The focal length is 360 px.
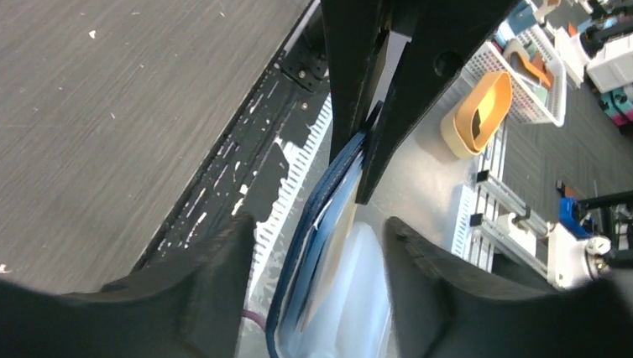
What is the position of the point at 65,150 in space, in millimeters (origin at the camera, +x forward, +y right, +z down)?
(392, -270, -31)

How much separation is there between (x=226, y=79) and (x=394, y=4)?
17.76 inches

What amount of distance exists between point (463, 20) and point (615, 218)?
3857mm

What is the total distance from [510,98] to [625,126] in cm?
425.6

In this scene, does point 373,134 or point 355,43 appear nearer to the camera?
point 355,43

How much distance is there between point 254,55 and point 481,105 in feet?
1.666

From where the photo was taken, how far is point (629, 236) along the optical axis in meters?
3.052

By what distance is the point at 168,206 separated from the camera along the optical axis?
43.6 centimetres

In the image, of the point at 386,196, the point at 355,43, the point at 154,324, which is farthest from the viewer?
the point at 386,196

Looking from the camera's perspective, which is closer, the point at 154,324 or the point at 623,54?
the point at 154,324

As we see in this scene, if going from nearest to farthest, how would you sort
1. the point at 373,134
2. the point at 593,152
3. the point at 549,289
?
the point at 373,134 < the point at 549,289 < the point at 593,152

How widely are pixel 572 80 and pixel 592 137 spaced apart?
2.979 meters

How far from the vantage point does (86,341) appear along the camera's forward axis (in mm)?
49

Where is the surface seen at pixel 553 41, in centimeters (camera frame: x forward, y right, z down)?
(115.5, 77.5, -45.0)

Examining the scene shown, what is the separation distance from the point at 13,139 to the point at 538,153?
3167mm

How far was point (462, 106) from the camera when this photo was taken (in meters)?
0.725

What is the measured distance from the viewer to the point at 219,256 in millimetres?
98

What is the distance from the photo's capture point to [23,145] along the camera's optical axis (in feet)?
1.223

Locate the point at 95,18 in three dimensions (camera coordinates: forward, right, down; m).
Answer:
(0.444, -0.271, -0.198)

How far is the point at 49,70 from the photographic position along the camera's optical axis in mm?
403

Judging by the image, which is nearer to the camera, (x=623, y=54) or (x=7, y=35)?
(x=7, y=35)

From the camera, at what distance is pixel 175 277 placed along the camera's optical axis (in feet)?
0.266

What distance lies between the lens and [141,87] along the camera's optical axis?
454 mm
